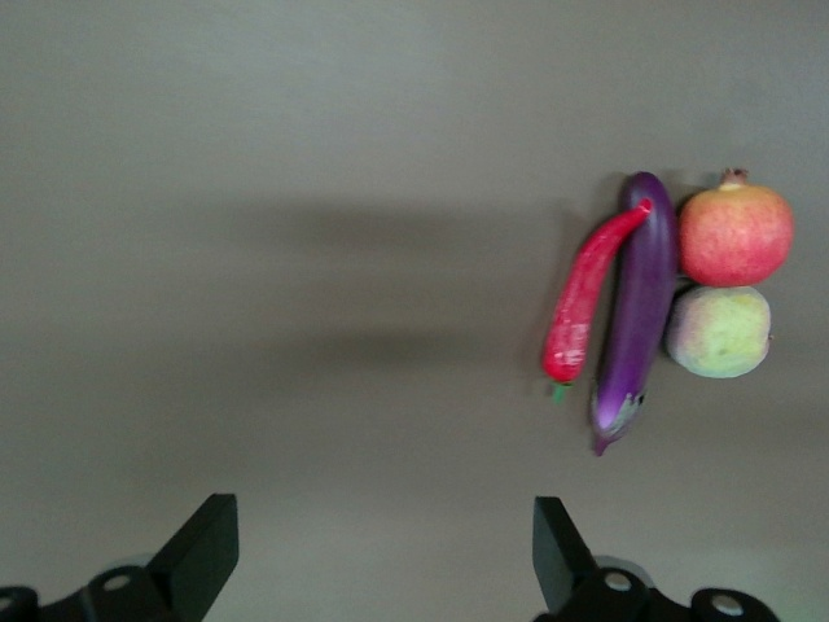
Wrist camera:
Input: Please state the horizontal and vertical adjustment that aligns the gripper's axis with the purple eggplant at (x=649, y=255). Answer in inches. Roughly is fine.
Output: right: 7 inches, then up: 4 inches
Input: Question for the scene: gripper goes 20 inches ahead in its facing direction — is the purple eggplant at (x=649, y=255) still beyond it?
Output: no
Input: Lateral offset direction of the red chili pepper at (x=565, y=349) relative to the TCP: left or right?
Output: right
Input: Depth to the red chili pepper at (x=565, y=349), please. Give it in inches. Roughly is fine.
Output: 16 inches
